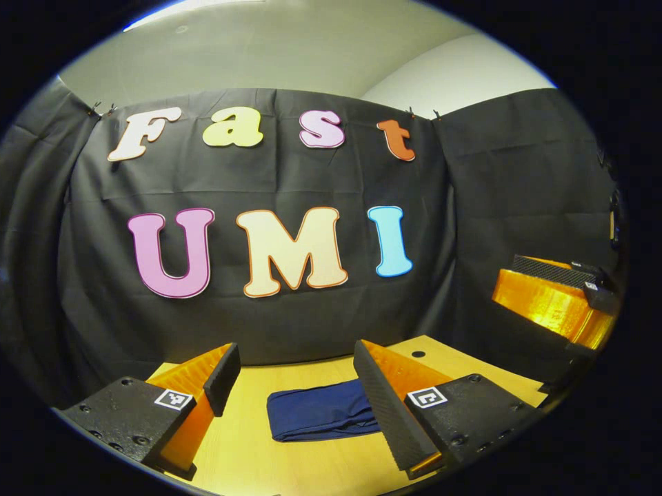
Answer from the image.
Operator: What's the camera's distance to the point at [261, 122]?
A. 343 millimeters
B. 1166 millimeters
C. 632 millimeters
Robot: C.
Operator: What's the camera's distance to the point at [444, 204]?
A. 1442 millimeters
B. 2346 millimeters
C. 887 millimeters
Robot: C.
Operator: What's the camera's distance to the blue jeans near [321, 413]?
A. 405 millimeters
B. 666 millimeters
C. 1097 millimeters
D. 246 millimeters
Robot: A.
Operator: What's the camera's distance to the point at [240, 171]?
A. 964 millimeters
B. 388 millimeters
C. 246 millimeters
D. 612 millimeters
Robot: D.
Operator: What's the camera's distance to the point at [206, 172]?
A. 349 millimeters
B. 569 millimeters
C. 214 millimeters
D. 131 millimeters
Robot: B.
Operator: What's the camera's distance to the point at [345, 175]?
A. 396 millimeters
B. 742 millimeters
Robot: B.
